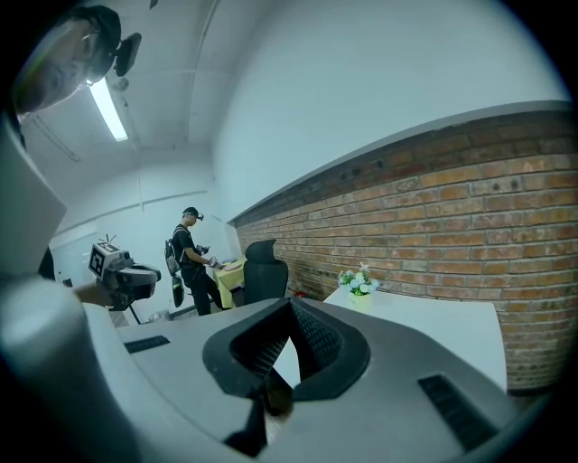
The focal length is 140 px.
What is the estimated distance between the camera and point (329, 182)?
0.745m

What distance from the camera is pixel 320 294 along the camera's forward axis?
1036mm

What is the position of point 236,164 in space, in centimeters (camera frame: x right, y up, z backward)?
(-60.2, 74.9, -139.4)

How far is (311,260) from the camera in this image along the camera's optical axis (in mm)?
1035

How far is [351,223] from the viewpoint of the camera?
2.293ft

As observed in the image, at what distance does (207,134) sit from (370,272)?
125.74 inches

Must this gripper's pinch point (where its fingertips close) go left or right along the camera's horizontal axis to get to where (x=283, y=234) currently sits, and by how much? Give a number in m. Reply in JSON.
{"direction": "left", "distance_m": 0.053}

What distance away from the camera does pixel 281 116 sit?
0.687 m

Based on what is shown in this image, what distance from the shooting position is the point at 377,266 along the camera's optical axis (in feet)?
2.043

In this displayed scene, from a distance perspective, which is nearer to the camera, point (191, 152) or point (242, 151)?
point (242, 151)

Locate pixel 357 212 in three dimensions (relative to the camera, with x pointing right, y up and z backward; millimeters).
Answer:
(348, 95, -657)

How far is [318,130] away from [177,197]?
8.692ft

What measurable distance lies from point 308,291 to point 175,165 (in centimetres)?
304.9

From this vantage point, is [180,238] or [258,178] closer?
[258,178]

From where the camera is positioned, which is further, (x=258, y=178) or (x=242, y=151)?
(x=242, y=151)

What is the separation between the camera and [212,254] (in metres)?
2.366

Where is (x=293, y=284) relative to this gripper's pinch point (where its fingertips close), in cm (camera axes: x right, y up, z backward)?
(5.1, -49.1, -121.7)

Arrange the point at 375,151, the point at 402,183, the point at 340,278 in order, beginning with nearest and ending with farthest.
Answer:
the point at 402,183 < the point at 375,151 < the point at 340,278

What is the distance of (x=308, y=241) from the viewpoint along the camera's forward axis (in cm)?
100.8

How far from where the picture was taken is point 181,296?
1.436 meters

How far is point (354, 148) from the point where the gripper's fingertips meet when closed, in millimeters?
563

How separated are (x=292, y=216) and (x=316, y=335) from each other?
3.396ft

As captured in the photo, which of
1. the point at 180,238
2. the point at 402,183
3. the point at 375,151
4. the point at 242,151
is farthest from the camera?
the point at 180,238

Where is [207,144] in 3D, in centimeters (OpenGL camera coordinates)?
(-172.7, 181.2, -232.9)

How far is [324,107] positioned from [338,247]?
29.31 inches

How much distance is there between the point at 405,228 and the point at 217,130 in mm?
2664

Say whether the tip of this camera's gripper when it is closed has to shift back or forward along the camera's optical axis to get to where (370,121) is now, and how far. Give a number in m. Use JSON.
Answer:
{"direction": "forward", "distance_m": 0.260}
